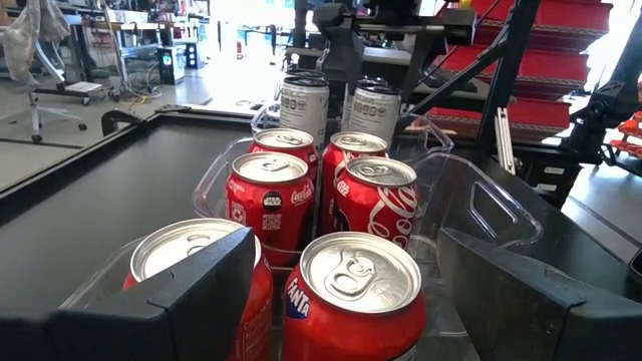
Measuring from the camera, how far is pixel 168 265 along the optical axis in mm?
138

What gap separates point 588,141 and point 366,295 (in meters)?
0.864

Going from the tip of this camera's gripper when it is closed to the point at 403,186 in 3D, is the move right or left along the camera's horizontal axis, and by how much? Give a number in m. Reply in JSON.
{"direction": "right", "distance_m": 0.047}

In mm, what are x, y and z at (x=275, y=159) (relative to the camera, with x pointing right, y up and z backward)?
(-36, 18, -245)

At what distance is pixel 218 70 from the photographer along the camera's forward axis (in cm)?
416.3

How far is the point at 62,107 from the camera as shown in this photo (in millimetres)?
3259

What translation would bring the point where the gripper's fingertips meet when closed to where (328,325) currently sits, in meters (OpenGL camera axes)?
(-0.008, -0.036, -0.016)

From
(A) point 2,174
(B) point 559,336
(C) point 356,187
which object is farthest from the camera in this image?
(A) point 2,174

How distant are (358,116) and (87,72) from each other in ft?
15.308

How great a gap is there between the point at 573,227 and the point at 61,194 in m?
0.686

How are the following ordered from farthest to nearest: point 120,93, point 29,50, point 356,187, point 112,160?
point 120,93, point 29,50, point 112,160, point 356,187

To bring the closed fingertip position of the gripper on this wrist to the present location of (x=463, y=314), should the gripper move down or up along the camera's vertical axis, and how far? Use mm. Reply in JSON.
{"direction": "down", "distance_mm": 19}

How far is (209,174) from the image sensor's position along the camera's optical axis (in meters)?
0.273

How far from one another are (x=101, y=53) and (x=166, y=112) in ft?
13.322

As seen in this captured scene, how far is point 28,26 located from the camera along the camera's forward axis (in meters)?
2.743

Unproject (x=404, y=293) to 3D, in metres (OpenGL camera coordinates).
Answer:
(0.033, -0.045, -0.132)

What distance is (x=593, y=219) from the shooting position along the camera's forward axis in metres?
2.219

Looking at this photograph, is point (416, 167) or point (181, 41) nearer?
point (416, 167)

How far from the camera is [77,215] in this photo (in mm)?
372

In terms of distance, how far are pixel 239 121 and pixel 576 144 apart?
31.66 inches

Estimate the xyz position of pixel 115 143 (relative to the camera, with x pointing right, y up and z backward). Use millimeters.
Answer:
(-372, 71, -576)

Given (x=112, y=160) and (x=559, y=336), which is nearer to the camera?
(x=559, y=336)

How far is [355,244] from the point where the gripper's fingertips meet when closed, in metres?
0.051

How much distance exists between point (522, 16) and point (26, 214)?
2.761ft

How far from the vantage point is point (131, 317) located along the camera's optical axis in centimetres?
4.4

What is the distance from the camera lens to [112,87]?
3.679 metres

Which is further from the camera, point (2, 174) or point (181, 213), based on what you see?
point (2, 174)
